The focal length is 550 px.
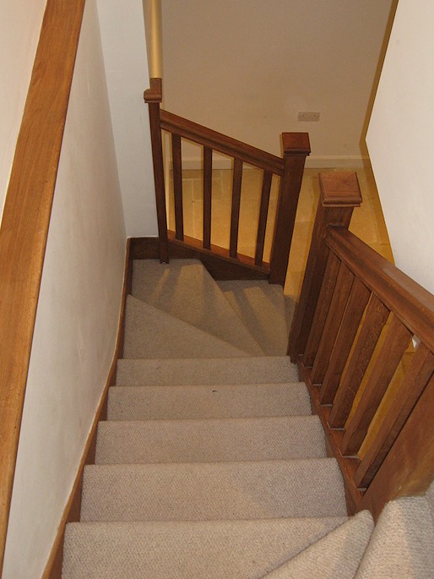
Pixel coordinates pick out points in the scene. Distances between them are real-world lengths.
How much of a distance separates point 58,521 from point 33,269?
2.47ft

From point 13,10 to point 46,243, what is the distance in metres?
0.59

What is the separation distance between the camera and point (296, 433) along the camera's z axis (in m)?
1.96

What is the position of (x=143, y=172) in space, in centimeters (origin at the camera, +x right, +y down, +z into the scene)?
(-40, -65, 301)

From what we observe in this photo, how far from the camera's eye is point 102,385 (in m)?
2.21

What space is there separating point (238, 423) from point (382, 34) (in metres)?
3.26

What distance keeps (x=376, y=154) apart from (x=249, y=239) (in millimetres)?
2508

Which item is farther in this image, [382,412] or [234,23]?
[234,23]

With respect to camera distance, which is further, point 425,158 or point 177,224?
point 177,224

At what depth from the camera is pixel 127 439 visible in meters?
1.96

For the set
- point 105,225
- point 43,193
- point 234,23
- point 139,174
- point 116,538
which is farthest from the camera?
point 234,23

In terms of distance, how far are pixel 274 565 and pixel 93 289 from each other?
114cm

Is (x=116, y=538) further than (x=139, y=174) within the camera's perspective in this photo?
No

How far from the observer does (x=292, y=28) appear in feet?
12.8

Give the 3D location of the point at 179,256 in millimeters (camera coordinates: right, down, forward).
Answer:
(-231, -204, 3363)

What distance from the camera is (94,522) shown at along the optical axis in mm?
1547

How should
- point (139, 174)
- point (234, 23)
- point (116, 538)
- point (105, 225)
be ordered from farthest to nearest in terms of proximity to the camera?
point (234, 23), point (139, 174), point (105, 225), point (116, 538)

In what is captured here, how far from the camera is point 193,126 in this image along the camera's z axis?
105 inches

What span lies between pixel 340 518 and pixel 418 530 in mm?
324

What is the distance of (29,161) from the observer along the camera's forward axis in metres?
1.28

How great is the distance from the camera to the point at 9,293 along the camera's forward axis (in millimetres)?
1108

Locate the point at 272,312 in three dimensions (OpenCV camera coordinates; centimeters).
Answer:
(34, 14, 335)

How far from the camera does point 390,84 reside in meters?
1.62
